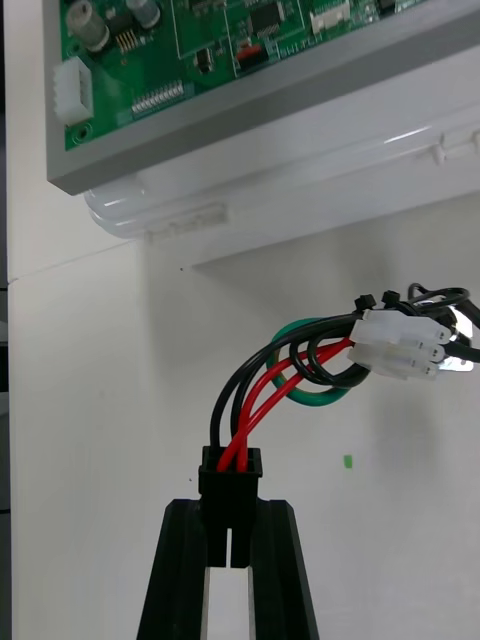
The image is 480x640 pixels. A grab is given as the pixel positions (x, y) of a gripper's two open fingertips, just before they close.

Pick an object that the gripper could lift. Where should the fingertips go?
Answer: [[44, 108], [115, 79]]

